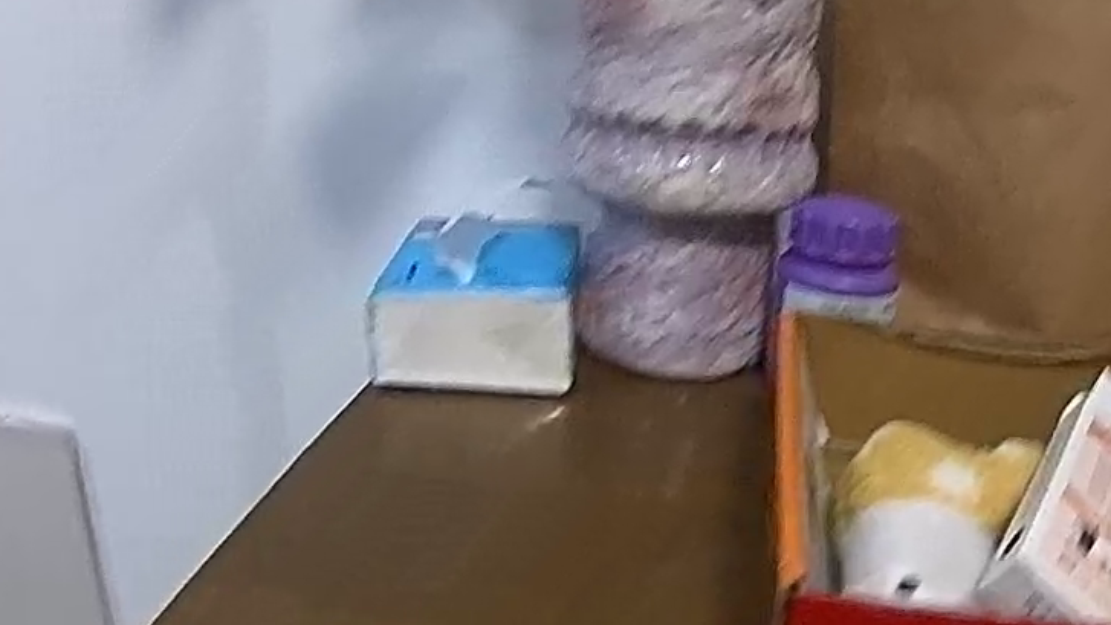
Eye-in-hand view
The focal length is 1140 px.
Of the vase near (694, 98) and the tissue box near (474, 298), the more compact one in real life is the tissue box.
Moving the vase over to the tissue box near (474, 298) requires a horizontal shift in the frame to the left.
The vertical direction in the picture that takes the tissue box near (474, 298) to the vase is up.
